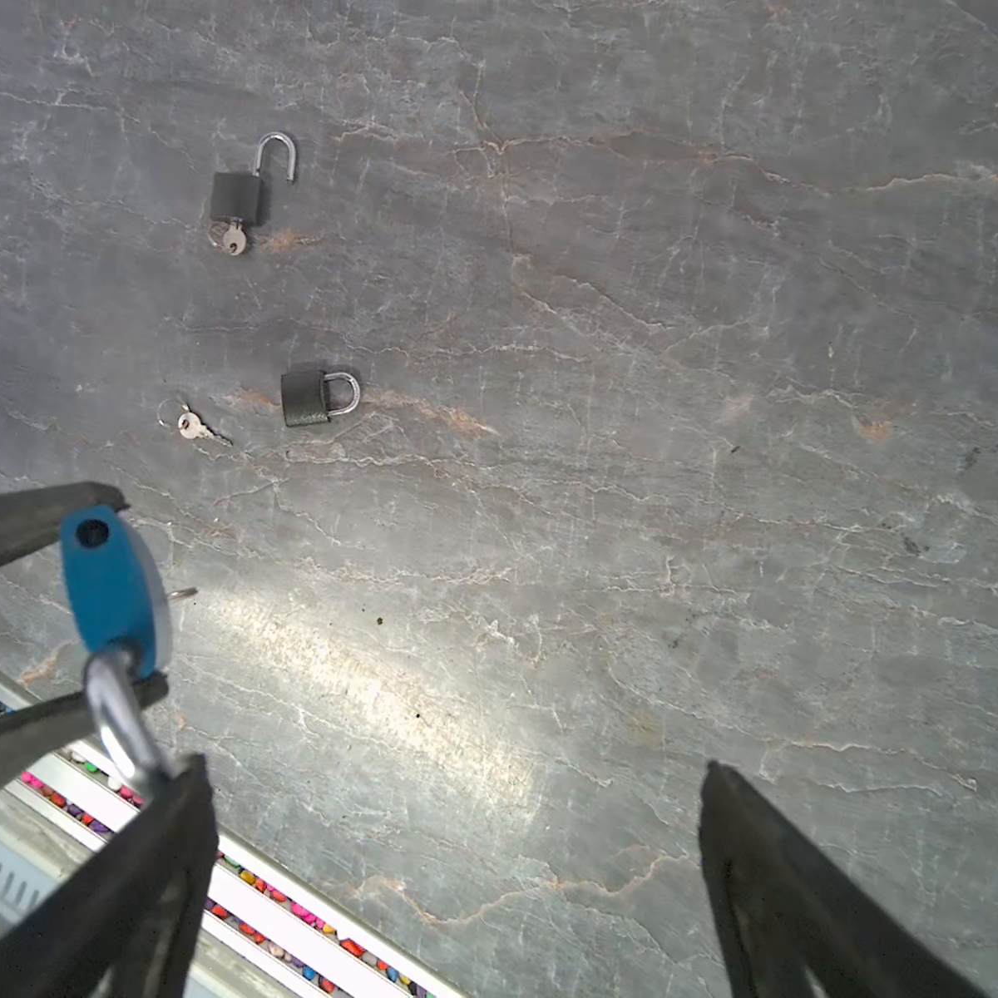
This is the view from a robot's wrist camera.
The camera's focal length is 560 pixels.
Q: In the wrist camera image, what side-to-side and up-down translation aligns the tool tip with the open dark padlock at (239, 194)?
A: left: 5.4 inches, up: 3.1 inches
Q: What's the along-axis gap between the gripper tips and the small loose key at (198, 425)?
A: roughly 11.6 inches
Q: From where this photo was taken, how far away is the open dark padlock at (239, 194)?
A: roughly 14.4 inches
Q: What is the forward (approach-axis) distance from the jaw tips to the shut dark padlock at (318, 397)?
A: roughly 10.9 inches
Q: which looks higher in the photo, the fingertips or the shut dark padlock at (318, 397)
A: the shut dark padlock at (318, 397)
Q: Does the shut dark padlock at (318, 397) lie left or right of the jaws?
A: left
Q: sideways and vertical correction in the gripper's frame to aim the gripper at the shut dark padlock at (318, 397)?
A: left: 3.3 inches, down: 1.1 inches
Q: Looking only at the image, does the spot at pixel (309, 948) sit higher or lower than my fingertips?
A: lower
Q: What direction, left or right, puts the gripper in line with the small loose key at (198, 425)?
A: left
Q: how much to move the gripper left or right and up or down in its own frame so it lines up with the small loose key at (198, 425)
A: left: 6.7 inches, down: 2.0 inches
